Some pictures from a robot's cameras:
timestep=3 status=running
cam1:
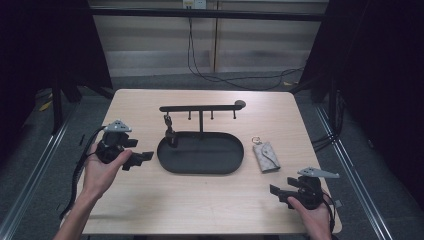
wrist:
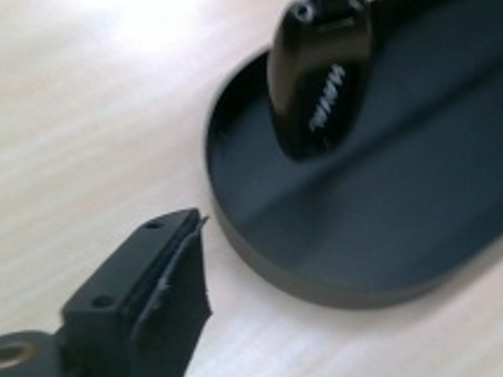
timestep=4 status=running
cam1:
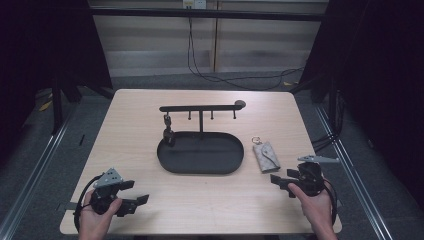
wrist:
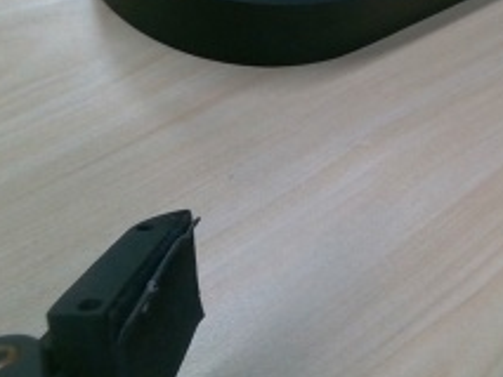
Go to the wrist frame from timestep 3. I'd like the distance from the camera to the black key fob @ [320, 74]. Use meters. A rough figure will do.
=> 0.19 m
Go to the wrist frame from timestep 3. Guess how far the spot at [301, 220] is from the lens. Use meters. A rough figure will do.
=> 0.26 m
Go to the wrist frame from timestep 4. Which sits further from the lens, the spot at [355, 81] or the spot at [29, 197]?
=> the spot at [355, 81]
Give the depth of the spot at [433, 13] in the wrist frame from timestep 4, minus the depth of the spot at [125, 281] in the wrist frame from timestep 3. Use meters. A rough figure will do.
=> 0.15 m
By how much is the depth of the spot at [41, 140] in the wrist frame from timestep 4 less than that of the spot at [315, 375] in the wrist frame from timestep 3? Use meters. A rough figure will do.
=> 0.04 m
